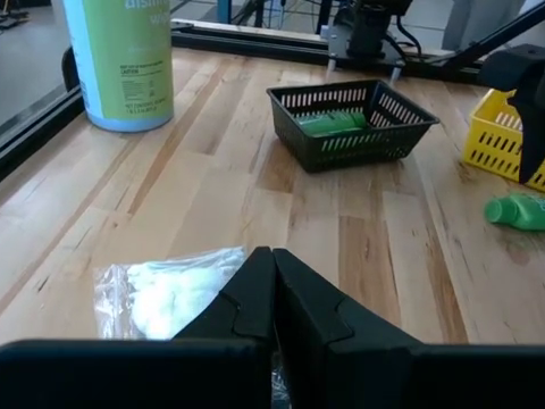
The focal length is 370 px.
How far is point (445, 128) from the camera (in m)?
0.487
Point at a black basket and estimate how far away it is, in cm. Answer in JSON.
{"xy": [377, 143], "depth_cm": 38.2}
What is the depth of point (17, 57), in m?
3.107
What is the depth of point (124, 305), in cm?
25.2
